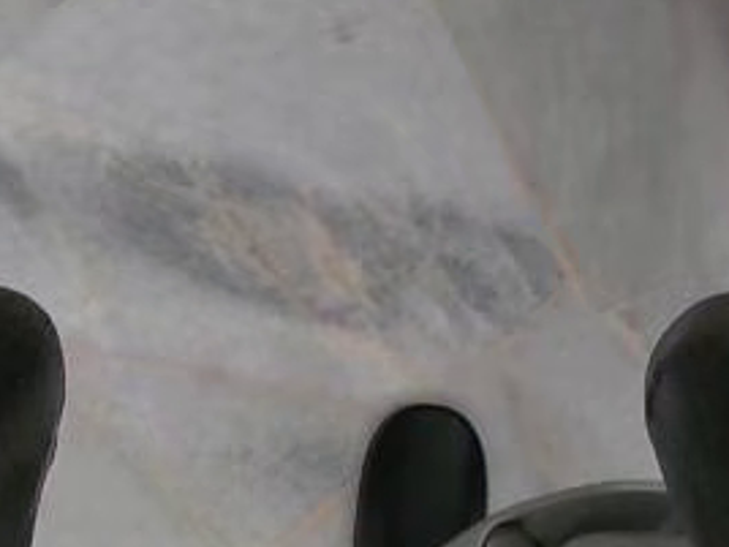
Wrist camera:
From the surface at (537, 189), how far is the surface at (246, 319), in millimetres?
185
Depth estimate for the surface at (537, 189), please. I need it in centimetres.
64.4
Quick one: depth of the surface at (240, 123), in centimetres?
64.3
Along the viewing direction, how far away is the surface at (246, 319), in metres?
0.630
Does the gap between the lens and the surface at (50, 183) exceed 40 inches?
No
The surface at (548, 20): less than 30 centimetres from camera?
No
